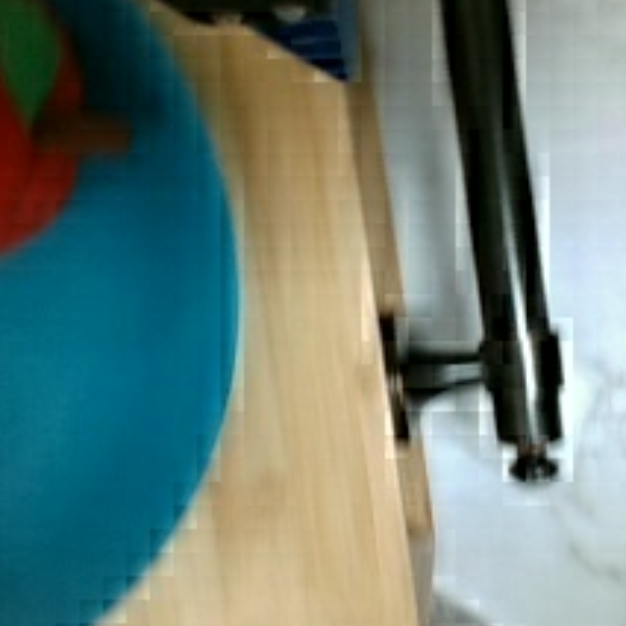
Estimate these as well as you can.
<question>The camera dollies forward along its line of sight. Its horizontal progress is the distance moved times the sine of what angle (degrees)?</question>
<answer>Around 10 deg</answer>
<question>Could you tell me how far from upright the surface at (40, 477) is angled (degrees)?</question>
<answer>Around 74 deg</answer>
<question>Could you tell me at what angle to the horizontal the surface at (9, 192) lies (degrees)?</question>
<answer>Around 84 deg</answer>
